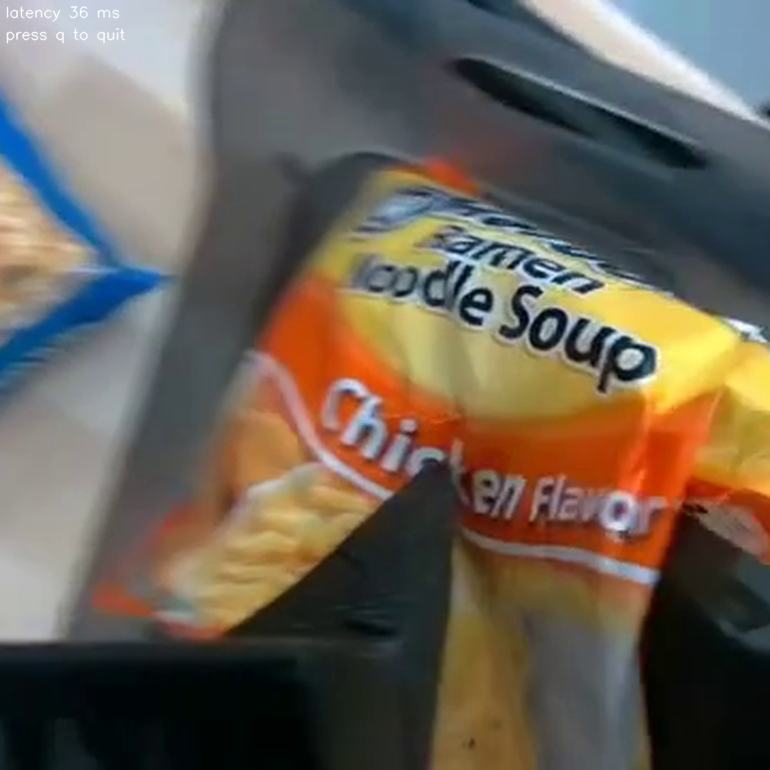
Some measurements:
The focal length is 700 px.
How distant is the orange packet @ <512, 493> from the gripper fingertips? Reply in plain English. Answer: Distance from the claw tips to the orange packet @ <512, 493> is estimated at 2.3 cm.
